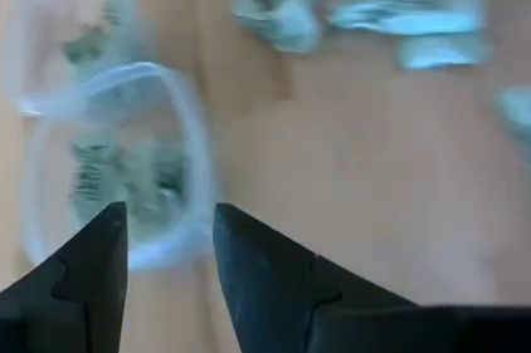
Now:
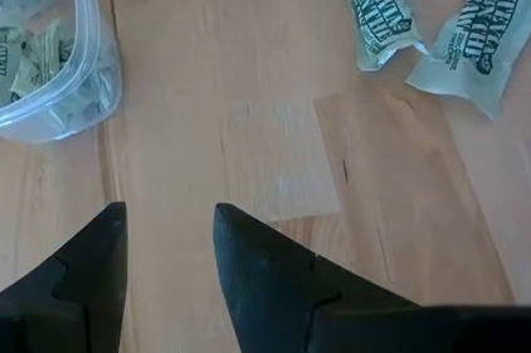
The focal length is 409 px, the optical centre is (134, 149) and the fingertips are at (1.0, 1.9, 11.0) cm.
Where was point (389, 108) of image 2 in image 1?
out of view
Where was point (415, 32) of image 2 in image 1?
out of view
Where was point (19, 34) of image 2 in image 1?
[112, 153]
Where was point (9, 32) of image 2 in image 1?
[101, 150]
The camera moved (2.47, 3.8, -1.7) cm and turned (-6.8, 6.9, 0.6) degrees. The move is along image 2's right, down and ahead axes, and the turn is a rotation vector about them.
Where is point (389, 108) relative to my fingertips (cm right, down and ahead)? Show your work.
Match in image 1: out of view, so can't triangulate
Estimated depth ≈ 16.0 cm
Right of the camera = (x − centre x) × depth / focal length = (389 − 134) × 16.0 / 409 = 10.0 cm
Down from the camera = (y − centre y) × depth / focal length = (108 − 149) × 16.0 / 409 = -1.6 cm
Offset = (right, down, depth) − fingertips = (10.0, -1.6, 16.0) − (1.0, 1.9, 11.0) = (9.0, -3.5, 5.0) cm
Between the fingers? no
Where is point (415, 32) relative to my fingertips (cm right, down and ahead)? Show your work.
Match in image 1: out of view, so can't triangulate
Estimated depth ≈ 15.3 cm
Right of the camera ≈ 10.7 cm
Down from the camera ≈ -4.5 cm
Offset = (right, down, depth) − fingertips = (10.7, -4.5, 15.3) − (1.0, 1.9, 11.0) = (9.7, -6.4, 4.3) cm
Between the fingers? no
